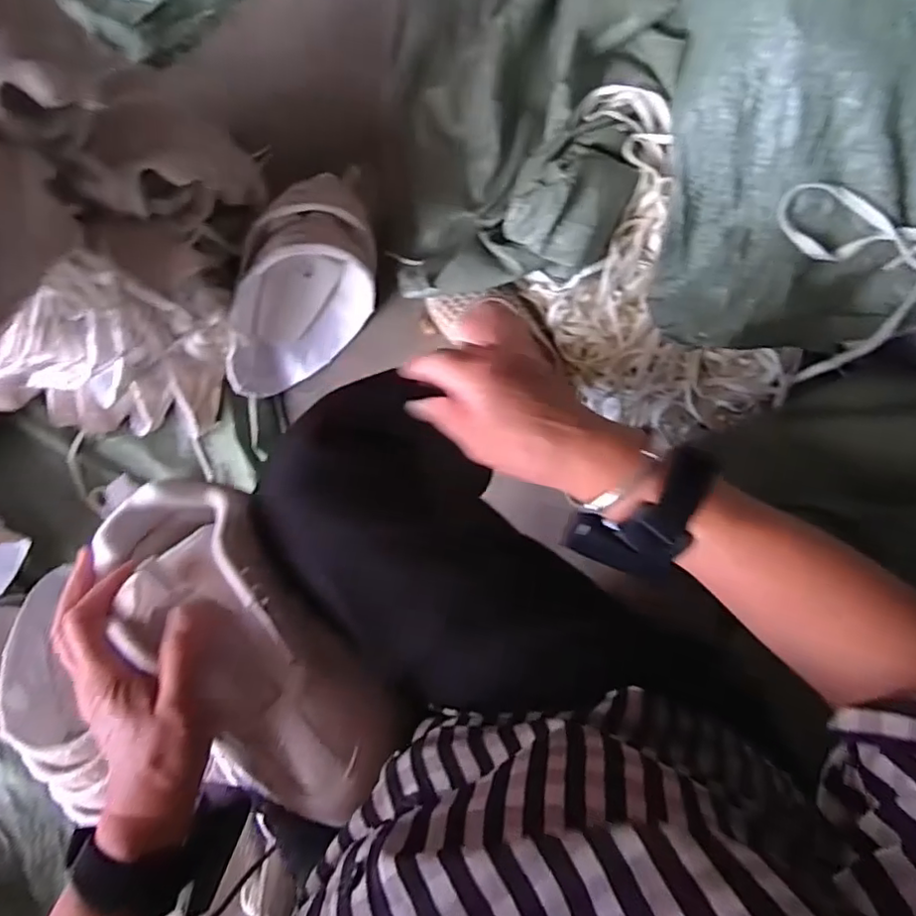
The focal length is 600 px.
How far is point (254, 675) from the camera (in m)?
0.341
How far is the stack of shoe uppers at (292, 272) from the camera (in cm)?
73.1
